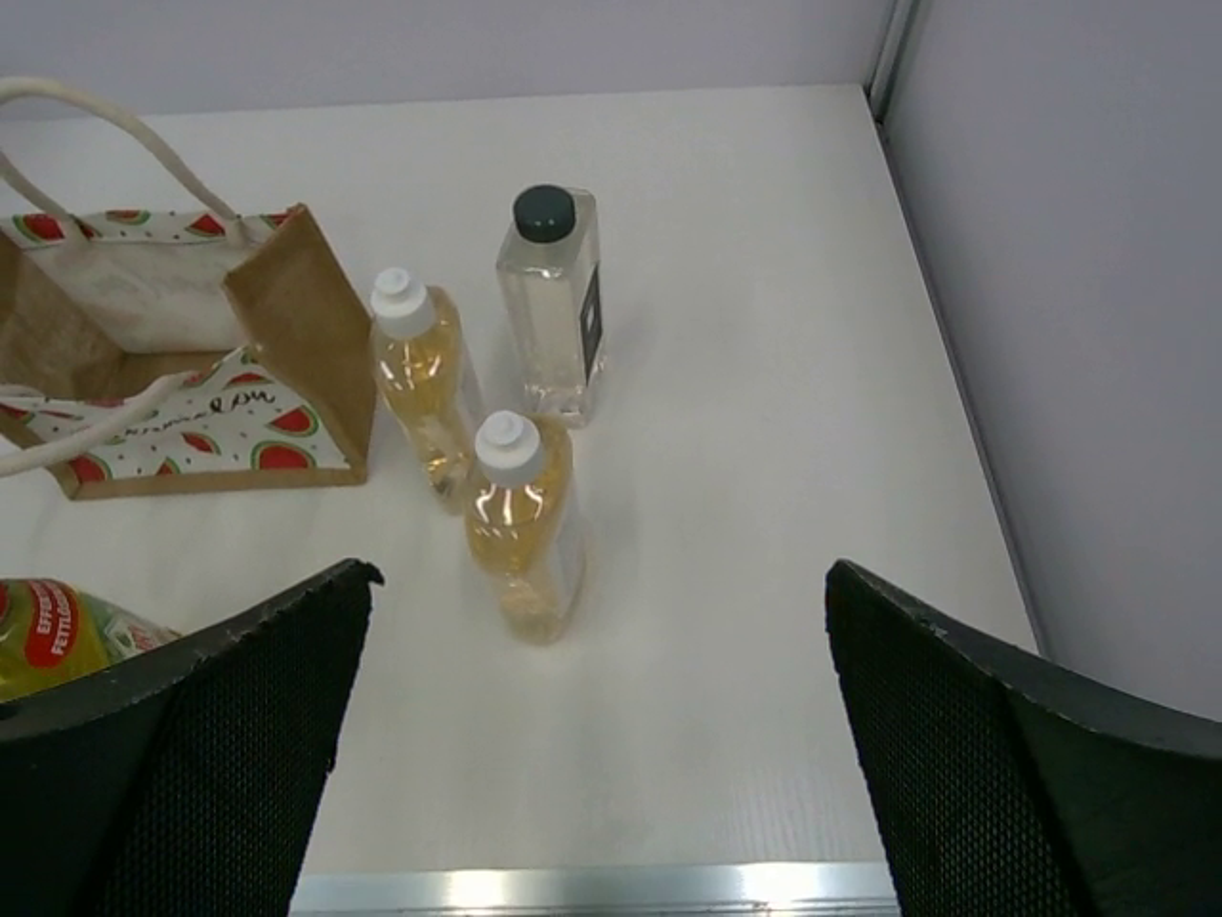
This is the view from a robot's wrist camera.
Query: Would you mind estimating how wide the white cap at (405, 314) is? Use cm.
Result: 2.9 cm
Query: For the log: distance between the bag at (184, 352) and the yellow bottle at (422, 362)? Use cm.
Result: 31.3 cm
Query: Who is nearer to the camera, the yellow bottle at (422, 362) or the bag at (184, 352)?
Result: the yellow bottle
Query: So how far away from us is the white cap at (405, 314) in this picture? Use cm.
Result: 38.9 cm
